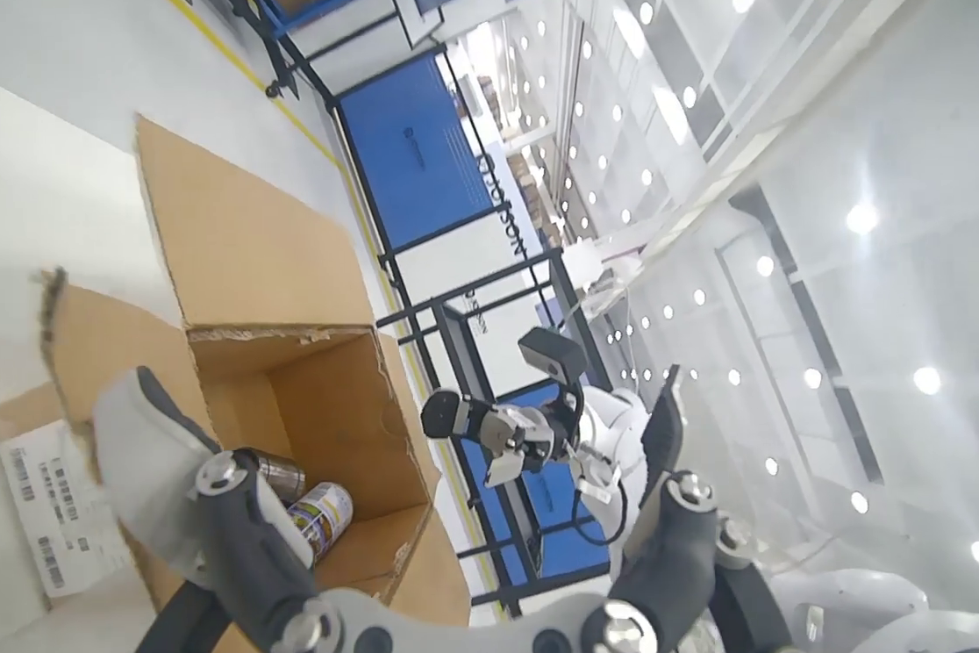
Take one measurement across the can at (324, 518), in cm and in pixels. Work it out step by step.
True size ~ 5.7 cm
Edges: (306, 494), (339, 536)
Size in the image = sqrt((339 - 306)**2 + (536 - 494)**2) = 53 px
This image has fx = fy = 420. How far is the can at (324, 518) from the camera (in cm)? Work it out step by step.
Depth = focal length * true size / size in the image = 420 * 5.7 / 53 = 45.2 cm
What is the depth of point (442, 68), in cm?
347.2
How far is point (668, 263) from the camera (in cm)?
555.4
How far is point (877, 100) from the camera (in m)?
3.664
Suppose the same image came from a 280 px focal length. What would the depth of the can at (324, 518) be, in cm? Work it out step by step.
Depth = focal length * true size / size in the image = 280 * 5.7 / 53 = 30.1 cm
